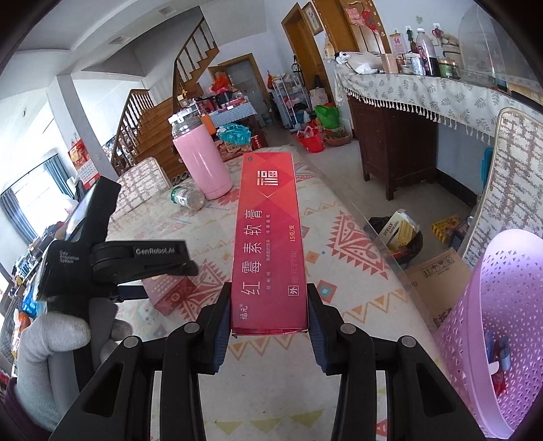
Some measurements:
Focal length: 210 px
1. Can you measure the long red carton @ (268, 274) to the tall pink bottle @ (193, 141)?
Options: 31.4 centimeters | 9.4 centimeters | 21.0 centimeters | 14.0 centimeters
31.4 centimeters
2. Give me the width of the long red carton, please.
Options: 3.8 centimeters | 8.3 centimeters | 1.8 centimeters | 17.8 centimeters
3.8 centimeters
3. Which of these two is further from the camera: the long red carton, the tall pink bottle?
Options: the long red carton | the tall pink bottle
the tall pink bottle
